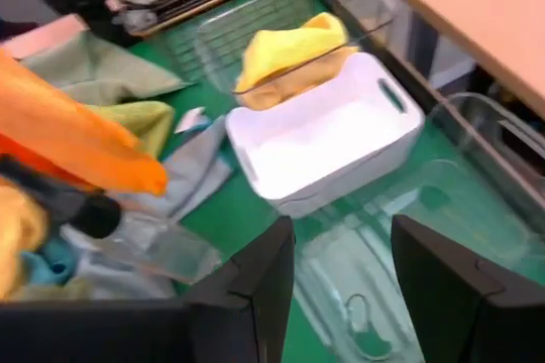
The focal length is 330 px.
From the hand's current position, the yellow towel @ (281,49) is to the left.
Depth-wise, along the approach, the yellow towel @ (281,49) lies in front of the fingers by 0.344 m.
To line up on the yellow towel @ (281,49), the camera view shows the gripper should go up.
